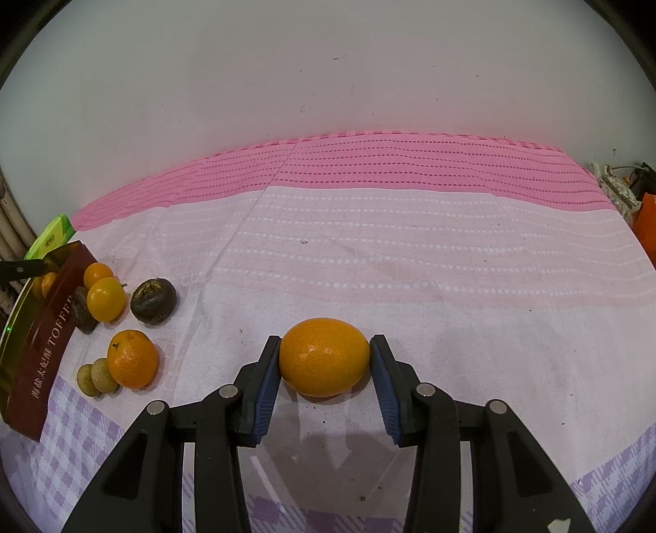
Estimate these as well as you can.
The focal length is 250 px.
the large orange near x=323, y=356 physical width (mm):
39
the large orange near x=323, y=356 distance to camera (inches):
4
